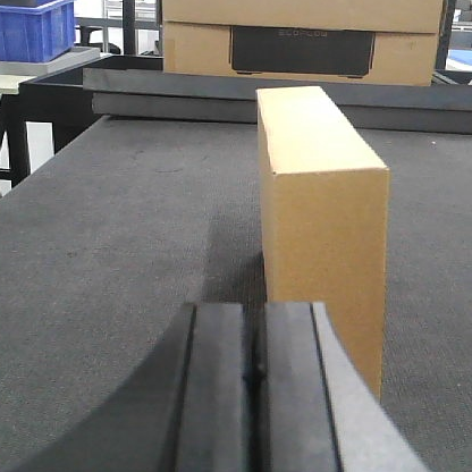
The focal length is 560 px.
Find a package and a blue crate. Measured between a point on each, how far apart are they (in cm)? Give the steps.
Package: at (249, 8), depth ≈ 93.4 cm
Blue crate: at (22, 34), depth ≈ 155.8 cm
Offset in the image plane ≈ 63.6 cm
Depth offset = 155.8 − 93.4 = 62.4 cm
Straight-line distance = √(offset in the image plane² + depth offset²) = √(63.6² + 62.4²) = 89.1 cm
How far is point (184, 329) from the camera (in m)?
0.103
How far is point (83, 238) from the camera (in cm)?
53.4
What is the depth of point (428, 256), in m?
0.528
